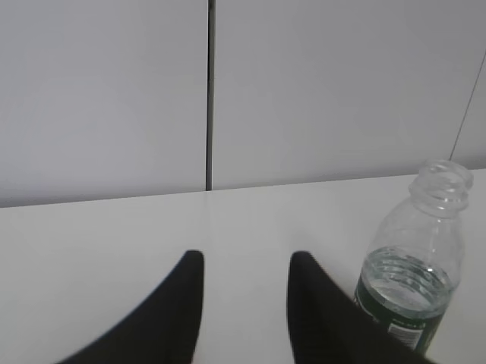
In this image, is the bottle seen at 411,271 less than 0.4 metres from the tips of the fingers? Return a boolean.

True

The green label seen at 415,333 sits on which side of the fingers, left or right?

Right

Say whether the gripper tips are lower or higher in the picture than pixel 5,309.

Higher

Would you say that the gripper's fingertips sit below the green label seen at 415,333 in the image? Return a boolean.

False

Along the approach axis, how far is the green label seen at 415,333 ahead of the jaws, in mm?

~90 millimetres

